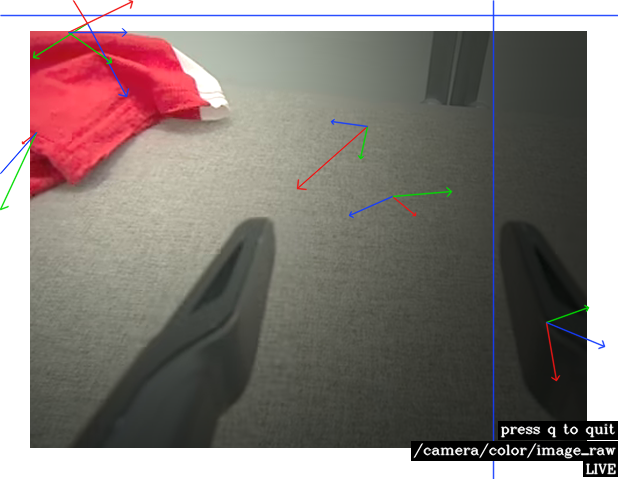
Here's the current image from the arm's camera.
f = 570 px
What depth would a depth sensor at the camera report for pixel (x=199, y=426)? It's roughly 7.7 cm from the lens.
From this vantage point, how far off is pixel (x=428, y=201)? Maybe 32.3 cm.
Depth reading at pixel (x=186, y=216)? 31.1 cm, roughly.
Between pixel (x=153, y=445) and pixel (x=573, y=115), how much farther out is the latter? Pixel (x=573, y=115) sits 70.8 cm further back.
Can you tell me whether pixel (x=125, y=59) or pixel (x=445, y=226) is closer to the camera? Pixel (x=445, y=226) is in front.
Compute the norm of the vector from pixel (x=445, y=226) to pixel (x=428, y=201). Close to 2.6 cm.
